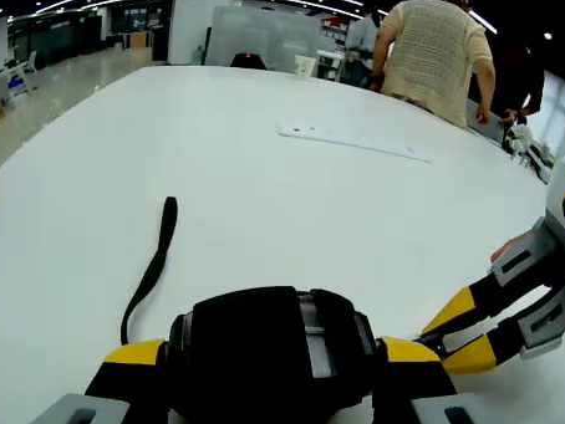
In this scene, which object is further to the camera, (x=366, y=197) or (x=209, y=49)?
(x=209, y=49)

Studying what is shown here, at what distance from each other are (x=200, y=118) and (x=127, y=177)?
0.650 feet

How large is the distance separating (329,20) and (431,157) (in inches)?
234.56

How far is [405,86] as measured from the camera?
101.1cm

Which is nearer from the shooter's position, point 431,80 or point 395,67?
point 431,80

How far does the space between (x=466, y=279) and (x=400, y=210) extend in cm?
11.7

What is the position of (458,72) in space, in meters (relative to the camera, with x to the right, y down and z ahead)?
(0.765, -0.614, 0.835)

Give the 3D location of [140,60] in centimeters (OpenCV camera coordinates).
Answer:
(-263.1, -285.8, 377.7)

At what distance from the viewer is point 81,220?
0.657 feet

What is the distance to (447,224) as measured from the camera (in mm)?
302

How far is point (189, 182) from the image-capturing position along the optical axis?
0.893 feet

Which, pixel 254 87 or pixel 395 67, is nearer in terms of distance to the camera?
pixel 254 87

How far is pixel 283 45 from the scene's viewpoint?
91.4 cm

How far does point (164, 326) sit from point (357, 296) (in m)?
0.145

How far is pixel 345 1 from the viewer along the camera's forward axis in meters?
4.473

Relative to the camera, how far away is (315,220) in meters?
0.258

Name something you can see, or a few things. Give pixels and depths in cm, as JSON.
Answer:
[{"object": "black tape measure case", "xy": [260, 397], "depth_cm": 6.4}]

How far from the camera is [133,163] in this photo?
0.284 m
